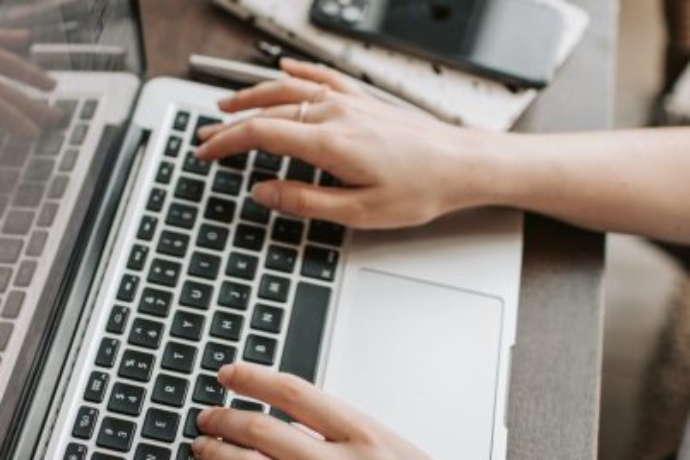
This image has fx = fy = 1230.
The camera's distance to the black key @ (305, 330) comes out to 67 cm.
